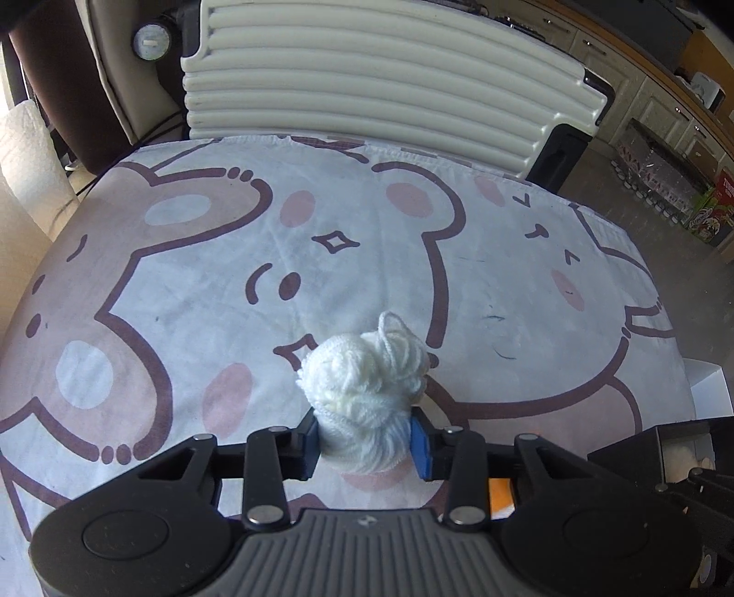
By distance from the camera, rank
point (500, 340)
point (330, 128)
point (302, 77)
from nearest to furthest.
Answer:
point (500, 340)
point (302, 77)
point (330, 128)

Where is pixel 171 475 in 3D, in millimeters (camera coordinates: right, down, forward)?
(-53, 38, 76)

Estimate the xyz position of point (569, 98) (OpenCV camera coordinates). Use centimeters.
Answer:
(22.1, -25.8, 25.6)

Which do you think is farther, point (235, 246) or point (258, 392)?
point (235, 246)

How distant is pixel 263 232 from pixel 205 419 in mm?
153

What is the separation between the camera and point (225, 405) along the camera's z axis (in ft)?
0.615

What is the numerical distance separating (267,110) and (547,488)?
1.292ft

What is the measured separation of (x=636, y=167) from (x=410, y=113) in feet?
3.743

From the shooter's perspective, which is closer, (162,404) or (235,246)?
(162,404)

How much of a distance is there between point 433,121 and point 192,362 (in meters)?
0.328

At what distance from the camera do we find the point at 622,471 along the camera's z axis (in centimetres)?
16.6

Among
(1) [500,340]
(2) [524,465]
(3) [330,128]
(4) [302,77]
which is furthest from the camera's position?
(3) [330,128]

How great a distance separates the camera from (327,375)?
129 mm

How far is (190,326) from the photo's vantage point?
8.25 inches

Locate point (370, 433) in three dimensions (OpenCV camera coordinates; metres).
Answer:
(0.002, 0.038, 0.131)

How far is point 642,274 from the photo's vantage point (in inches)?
13.33

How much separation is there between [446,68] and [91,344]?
1.291ft

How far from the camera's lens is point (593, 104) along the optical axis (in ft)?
0.828

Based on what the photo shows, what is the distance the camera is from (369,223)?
0.279 m

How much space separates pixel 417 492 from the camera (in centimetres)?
18.0

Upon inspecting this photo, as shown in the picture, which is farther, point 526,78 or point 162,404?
point 526,78

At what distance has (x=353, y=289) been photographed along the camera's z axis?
242mm
